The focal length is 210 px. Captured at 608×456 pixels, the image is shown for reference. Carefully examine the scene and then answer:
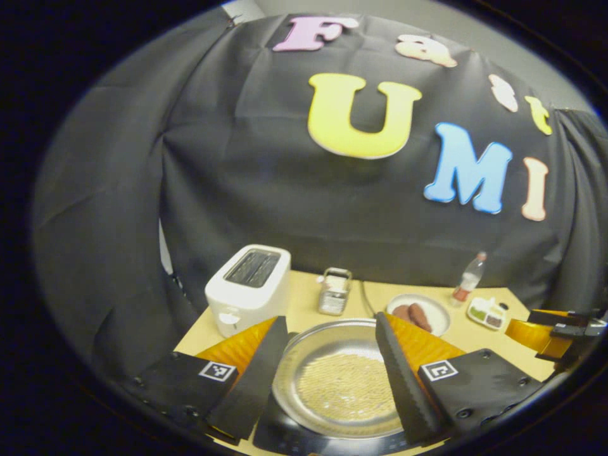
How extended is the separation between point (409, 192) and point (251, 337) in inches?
22.30

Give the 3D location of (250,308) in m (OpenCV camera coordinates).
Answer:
(-0.091, 0.150, 0.302)

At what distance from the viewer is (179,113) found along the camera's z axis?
1.636 feet

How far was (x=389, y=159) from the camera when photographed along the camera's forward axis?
1.610 ft

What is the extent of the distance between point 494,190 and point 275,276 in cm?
72.0

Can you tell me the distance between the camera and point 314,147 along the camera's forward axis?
517mm

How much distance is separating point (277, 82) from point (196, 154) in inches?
14.08

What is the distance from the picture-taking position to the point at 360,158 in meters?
0.507

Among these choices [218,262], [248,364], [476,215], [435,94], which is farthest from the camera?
[218,262]

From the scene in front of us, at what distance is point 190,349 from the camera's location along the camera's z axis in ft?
1.025

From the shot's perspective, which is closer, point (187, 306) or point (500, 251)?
point (500, 251)

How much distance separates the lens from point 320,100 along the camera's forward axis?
45.6 centimetres

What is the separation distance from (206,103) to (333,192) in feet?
1.817

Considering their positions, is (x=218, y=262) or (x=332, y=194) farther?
(x=218, y=262)

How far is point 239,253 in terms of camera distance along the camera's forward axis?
44.9cm

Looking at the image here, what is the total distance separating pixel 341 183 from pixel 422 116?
342 millimetres

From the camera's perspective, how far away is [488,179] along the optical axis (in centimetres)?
42.5

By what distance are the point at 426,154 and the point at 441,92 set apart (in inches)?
10.43

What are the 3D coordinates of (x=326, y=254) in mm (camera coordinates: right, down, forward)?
(72, 97, 647)

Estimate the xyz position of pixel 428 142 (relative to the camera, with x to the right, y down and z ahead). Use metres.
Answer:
(0.346, -0.281, 0.449)

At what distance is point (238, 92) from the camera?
47.4cm

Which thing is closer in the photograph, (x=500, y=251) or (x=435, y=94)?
(x=435, y=94)

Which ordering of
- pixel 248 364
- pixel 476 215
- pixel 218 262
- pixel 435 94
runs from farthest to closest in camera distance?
pixel 218 262 → pixel 476 215 → pixel 435 94 → pixel 248 364
